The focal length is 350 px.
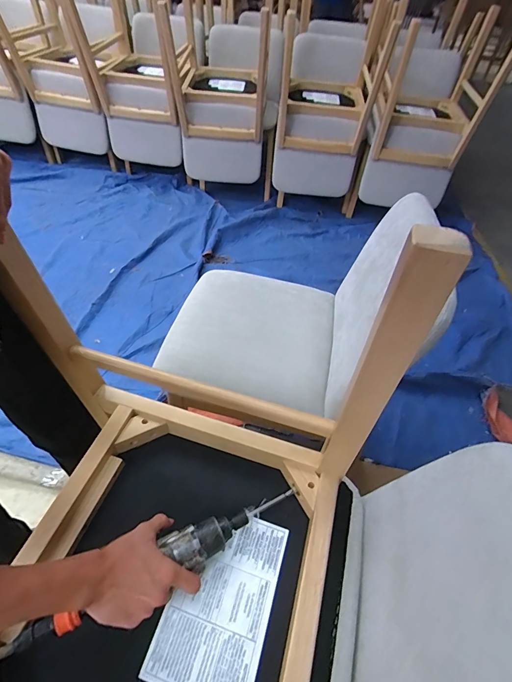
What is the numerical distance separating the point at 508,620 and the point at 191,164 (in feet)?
8.37

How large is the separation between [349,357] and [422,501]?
1.135 ft

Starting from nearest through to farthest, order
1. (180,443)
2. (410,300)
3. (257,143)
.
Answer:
(410,300) → (180,443) → (257,143)

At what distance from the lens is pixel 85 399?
1.961ft

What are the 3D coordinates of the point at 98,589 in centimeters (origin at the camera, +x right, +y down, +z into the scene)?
(-16.4, 25.9, 36.2)

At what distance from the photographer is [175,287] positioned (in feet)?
5.71

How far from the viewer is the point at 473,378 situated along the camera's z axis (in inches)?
55.20

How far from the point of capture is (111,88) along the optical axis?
2.26m

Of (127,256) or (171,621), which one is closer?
(171,621)

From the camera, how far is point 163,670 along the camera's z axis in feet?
1.31

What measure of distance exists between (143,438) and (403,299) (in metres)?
0.45

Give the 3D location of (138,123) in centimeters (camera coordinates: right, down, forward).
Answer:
(-77.9, -144.6, 229.9)

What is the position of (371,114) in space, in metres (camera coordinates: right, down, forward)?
(0.761, -1.491, 2.283)

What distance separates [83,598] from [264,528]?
24.0cm

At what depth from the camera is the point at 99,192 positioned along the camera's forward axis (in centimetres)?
247.3

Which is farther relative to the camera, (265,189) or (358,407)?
(265,189)

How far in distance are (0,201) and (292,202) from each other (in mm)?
2416

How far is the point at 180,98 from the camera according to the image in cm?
204.6

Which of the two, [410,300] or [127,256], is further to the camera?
[127,256]

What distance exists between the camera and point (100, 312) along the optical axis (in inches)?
63.09

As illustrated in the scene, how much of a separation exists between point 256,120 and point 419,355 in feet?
6.84

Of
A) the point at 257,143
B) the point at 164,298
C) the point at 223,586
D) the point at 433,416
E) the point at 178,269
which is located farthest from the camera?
the point at 257,143

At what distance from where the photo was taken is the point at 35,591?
0.32 m
